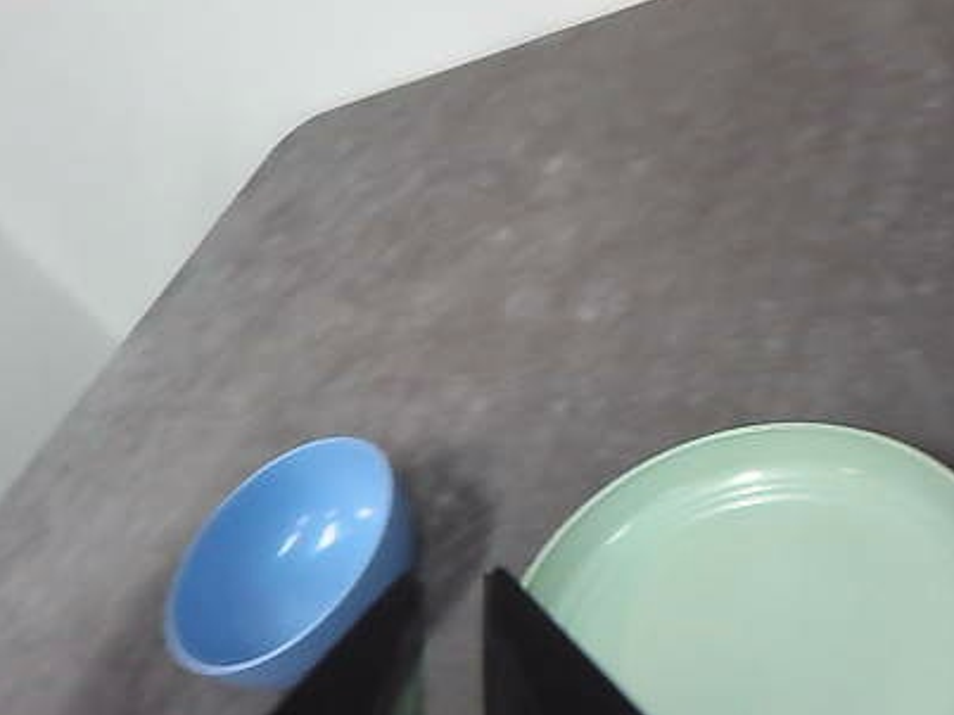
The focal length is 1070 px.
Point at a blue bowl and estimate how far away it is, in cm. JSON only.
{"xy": [300, 549], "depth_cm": 57.4}
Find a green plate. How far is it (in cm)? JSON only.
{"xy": [805, 602], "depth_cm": 40.0}
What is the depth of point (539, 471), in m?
0.535
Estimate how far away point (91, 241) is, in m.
1.419
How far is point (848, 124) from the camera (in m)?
0.593
